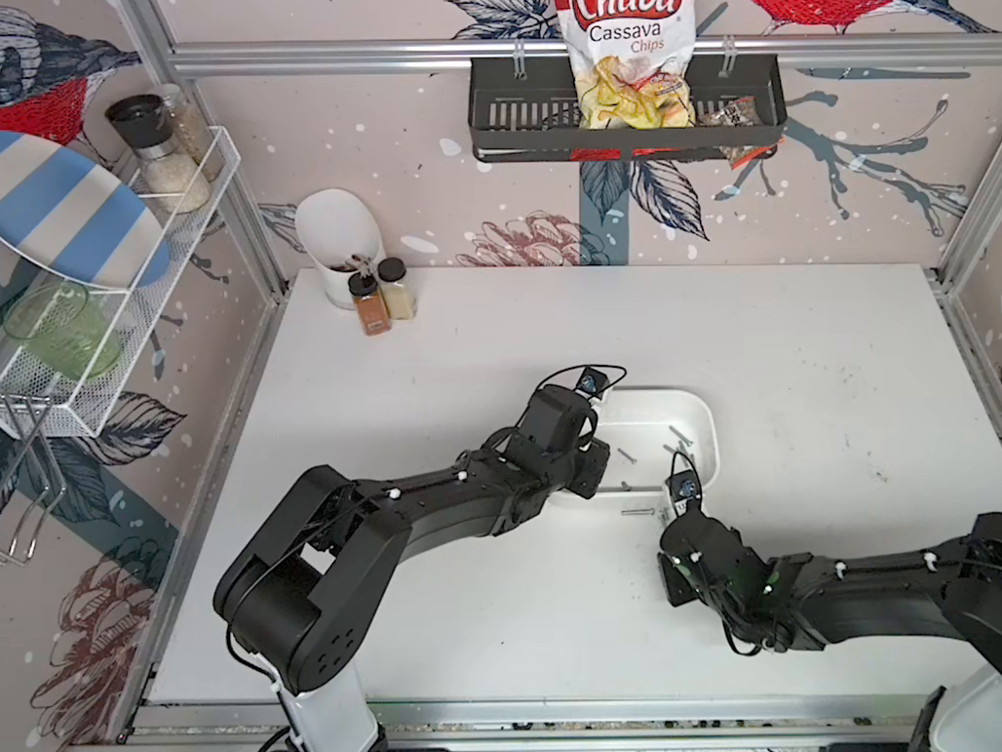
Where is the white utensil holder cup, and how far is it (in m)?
(337, 229), 1.129 m
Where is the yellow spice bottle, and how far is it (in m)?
(395, 286), 1.122 m
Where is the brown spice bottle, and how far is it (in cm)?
(374, 316), 112.9 cm
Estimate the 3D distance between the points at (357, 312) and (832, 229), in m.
0.81
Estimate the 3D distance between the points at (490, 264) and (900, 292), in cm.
71.3
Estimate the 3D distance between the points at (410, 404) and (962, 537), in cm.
79.6
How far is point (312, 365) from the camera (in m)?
1.13
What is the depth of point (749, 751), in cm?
78.3
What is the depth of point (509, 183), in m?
1.16
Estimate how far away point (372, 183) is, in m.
1.14
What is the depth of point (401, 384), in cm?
110.3
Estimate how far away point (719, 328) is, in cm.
116.7
